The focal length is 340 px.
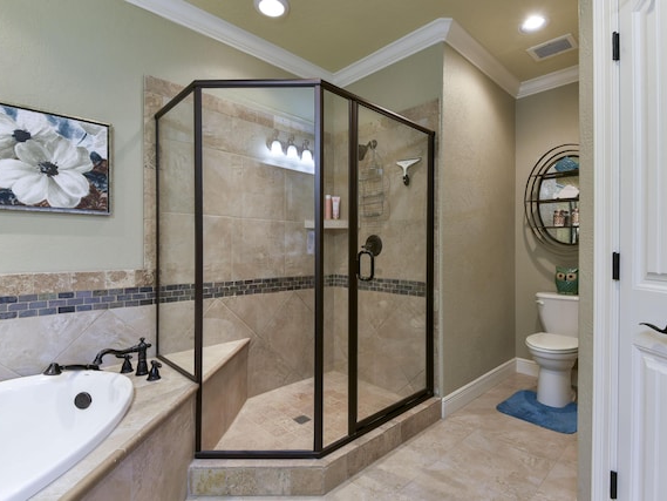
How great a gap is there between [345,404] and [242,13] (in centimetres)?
253

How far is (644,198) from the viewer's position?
3.63ft

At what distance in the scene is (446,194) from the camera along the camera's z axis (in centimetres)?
243

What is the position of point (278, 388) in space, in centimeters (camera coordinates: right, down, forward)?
(-41, 103, 253)

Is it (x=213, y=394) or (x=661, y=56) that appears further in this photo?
(x=213, y=394)

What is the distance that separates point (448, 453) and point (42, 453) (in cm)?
200

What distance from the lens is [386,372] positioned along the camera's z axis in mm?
2424

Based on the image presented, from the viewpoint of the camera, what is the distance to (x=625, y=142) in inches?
45.6

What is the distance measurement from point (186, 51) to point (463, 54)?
1944 millimetres

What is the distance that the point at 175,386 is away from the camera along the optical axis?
169 centimetres

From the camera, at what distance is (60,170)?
175cm

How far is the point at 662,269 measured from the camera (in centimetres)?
105

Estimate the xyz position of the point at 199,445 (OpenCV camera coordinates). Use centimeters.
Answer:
(-68, 99, 173)

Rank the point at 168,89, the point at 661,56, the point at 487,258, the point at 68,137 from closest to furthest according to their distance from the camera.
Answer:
1. the point at 661,56
2. the point at 68,137
3. the point at 168,89
4. the point at 487,258

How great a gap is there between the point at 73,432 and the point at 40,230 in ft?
3.18

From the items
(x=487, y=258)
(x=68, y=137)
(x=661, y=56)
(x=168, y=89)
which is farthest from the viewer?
(x=487, y=258)

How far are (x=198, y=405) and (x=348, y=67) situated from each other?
2729mm

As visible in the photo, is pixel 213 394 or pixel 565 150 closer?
pixel 213 394

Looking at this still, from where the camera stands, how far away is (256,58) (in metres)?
2.53

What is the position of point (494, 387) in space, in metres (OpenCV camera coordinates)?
(1.38, 1.18, 2.88)

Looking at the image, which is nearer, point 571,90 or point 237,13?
point 237,13

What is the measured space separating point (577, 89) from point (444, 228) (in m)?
1.80

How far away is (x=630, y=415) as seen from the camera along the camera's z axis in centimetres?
114
